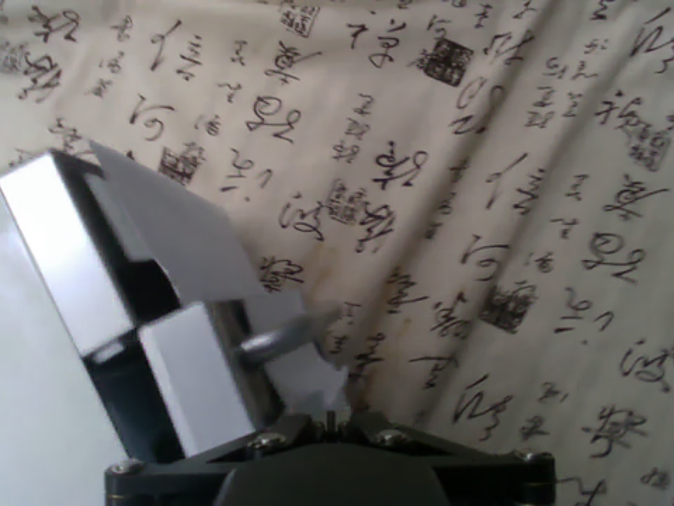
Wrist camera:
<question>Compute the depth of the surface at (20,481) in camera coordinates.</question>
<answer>236 millimeters</answer>
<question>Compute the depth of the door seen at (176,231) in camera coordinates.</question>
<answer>315 millimeters</answer>
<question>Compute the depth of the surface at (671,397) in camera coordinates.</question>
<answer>476 millimeters</answer>
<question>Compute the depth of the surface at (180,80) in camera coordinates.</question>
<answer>518 millimeters</answer>
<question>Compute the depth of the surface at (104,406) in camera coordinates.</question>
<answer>235 millimeters</answer>
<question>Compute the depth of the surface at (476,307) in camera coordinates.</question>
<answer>488 millimeters</answer>
